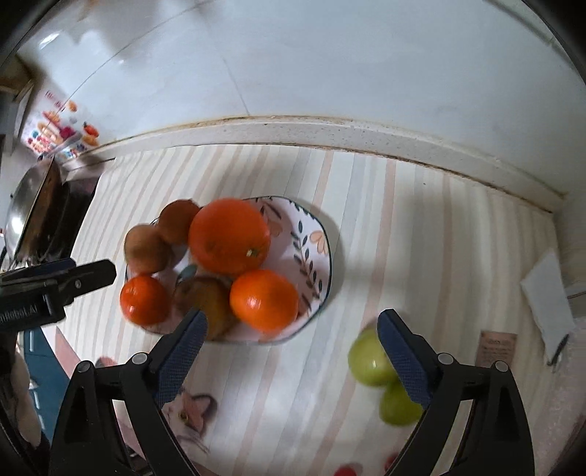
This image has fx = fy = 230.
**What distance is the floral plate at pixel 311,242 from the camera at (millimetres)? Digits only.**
234

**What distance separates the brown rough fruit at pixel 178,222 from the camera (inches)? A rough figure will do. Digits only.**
9

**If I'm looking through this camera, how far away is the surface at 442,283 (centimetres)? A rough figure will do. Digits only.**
21

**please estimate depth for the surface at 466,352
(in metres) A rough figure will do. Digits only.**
0.18

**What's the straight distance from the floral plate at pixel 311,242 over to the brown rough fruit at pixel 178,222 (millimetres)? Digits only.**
145

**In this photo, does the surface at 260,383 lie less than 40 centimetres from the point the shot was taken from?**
Yes

